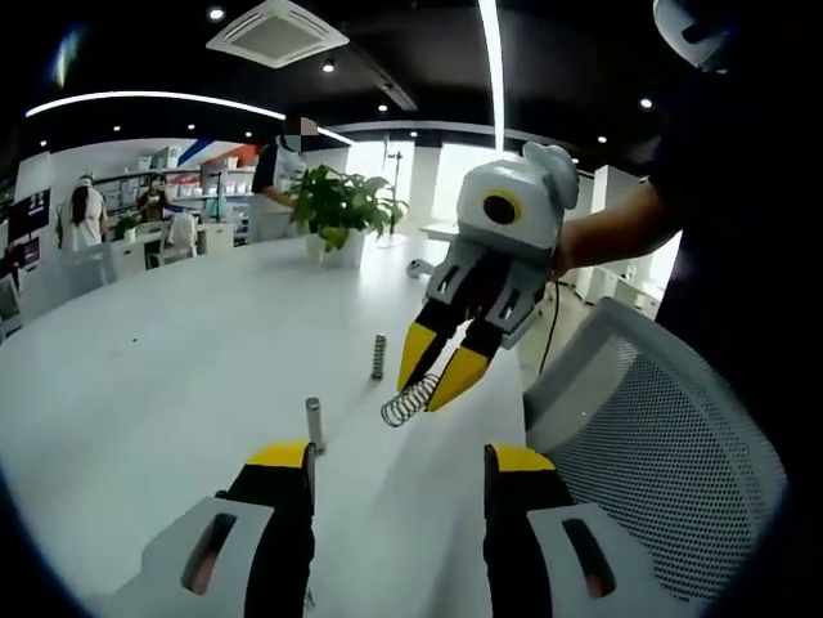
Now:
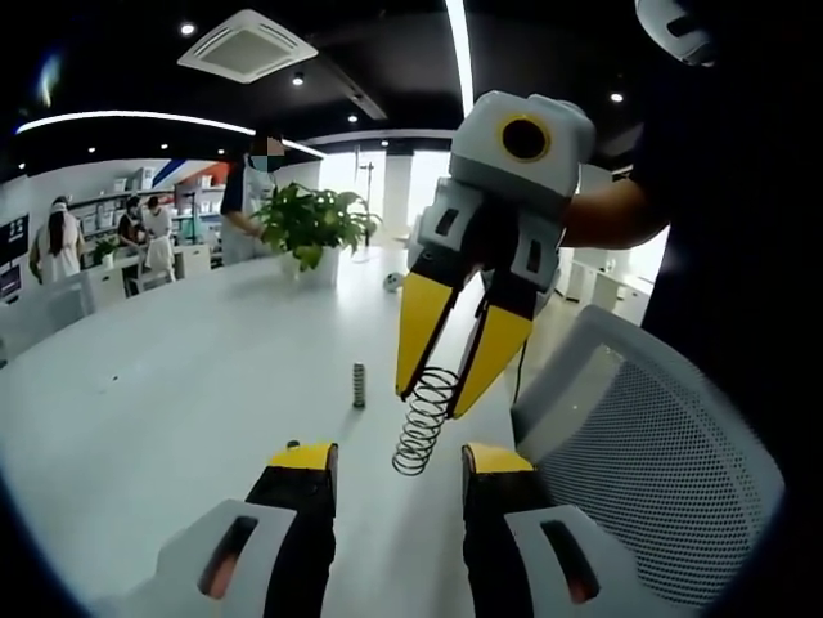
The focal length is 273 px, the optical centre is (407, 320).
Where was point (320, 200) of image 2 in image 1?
[349, 183]
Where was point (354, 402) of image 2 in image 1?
[372, 373]
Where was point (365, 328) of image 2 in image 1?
[386, 309]
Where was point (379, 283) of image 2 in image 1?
[402, 269]
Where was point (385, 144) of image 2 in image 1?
[414, 135]
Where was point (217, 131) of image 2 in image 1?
[246, 114]
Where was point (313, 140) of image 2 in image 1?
[342, 127]
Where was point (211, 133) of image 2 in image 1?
[239, 115]
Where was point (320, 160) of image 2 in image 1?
[348, 147]
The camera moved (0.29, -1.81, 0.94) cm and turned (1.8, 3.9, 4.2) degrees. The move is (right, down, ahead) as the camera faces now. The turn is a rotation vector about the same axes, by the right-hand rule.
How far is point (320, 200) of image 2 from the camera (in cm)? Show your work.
In image 1: (349, 183)
Lens distortion: too large to triangulate
Depth by eye ≈ 72.3 cm
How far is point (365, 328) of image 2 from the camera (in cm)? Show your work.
In image 1: (386, 309)
Lens distortion: small
With the camera's turn undone = (386, 309) rotated by (-1.8, -3.9, -4.2) degrees = (367, 320)
Disparity in y = 320 - 328 = -8 px, too small to triangulate
Depth by eye ≈ 54.0 cm
